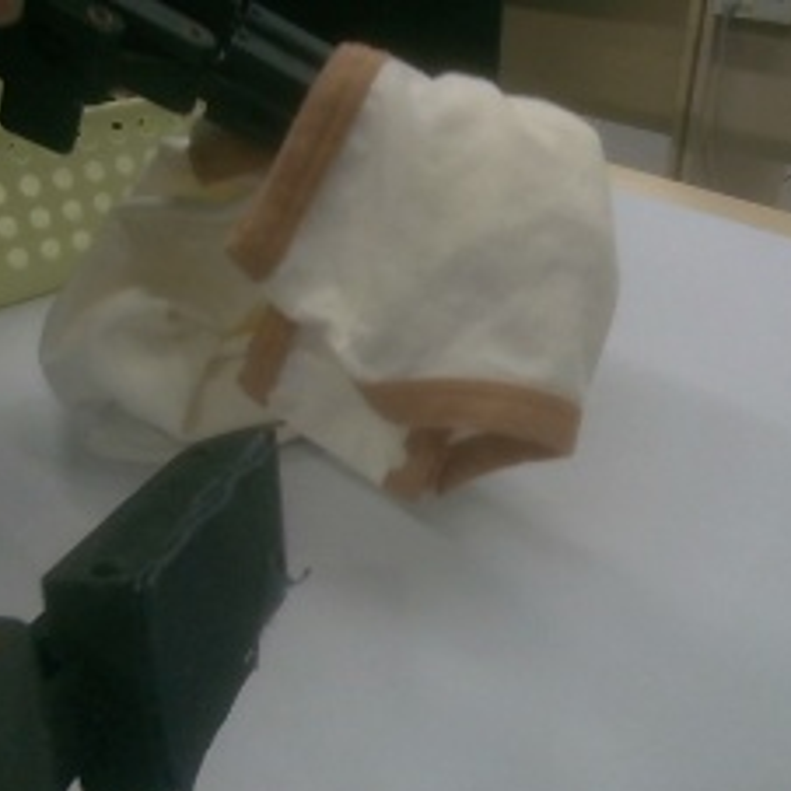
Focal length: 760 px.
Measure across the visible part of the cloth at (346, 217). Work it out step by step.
Actual size ≈ 10.9 cm
Opposite edges: (309, 440), (374, 54)
Size in the image = √((374 − 309)² + (440 − 54)²) = 391 px
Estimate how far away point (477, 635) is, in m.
0.209
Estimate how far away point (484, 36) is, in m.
1.424
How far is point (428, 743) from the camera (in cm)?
18.3
